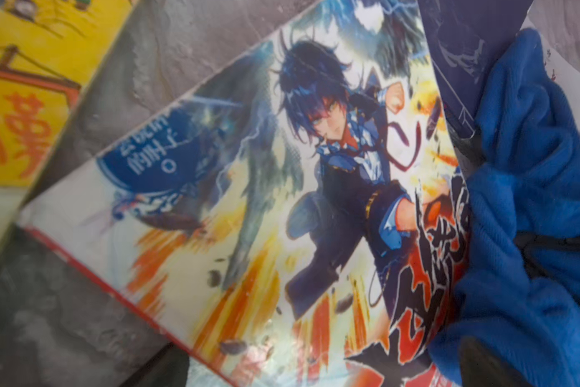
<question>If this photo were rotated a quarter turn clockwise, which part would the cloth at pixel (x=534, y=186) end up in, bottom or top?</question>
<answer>bottom</answer>
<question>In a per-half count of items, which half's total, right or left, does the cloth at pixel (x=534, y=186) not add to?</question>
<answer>left</answer>
